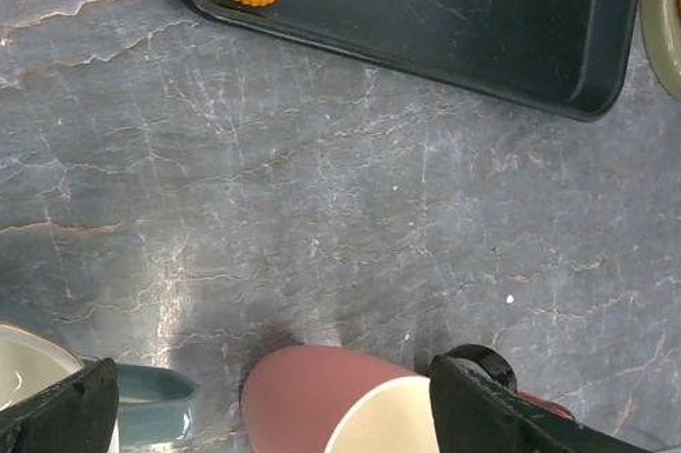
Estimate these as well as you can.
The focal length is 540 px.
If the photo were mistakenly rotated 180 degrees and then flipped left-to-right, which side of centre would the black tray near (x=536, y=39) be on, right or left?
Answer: right
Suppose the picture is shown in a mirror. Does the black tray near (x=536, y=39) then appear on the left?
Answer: yes
